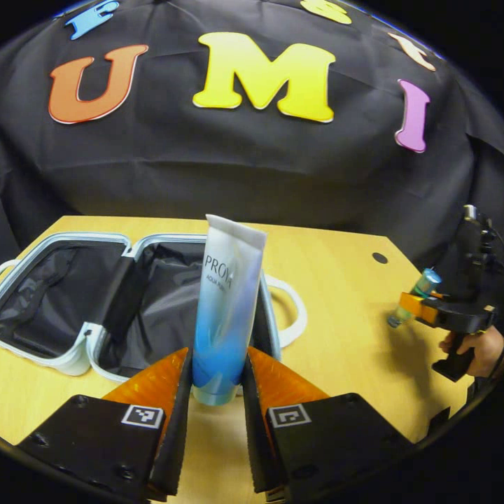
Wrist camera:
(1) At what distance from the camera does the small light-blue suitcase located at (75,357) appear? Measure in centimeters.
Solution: Around 20.4 centimeters.
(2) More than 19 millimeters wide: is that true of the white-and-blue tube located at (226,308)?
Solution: yes
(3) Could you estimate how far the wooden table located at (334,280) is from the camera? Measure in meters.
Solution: 0.439 meters from the camera.
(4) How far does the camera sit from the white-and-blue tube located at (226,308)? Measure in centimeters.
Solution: Looks like 10.8 centimeters.
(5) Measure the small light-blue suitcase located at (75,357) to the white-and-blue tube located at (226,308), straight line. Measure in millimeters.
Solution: 230 millimeters or so.
